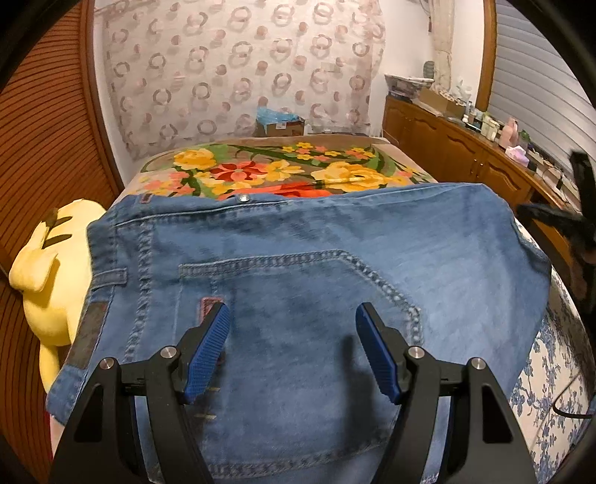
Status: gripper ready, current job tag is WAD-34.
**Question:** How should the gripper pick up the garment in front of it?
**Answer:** Pinch a fold of the fabric firmly between the fingers and lift slowly so it doesn't slip or snag.

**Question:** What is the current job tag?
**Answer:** WAD-34

**Question:** Which is nearer in depth, the blue jeans at <298, 253> or point <343, 121>?
**Answer:** The blue jeans at <298, 253> are the nearer one.

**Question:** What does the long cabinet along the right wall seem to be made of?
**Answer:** It seems to be made of brown wood.

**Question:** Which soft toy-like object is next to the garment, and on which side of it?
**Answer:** A yellow plush toy, on the left

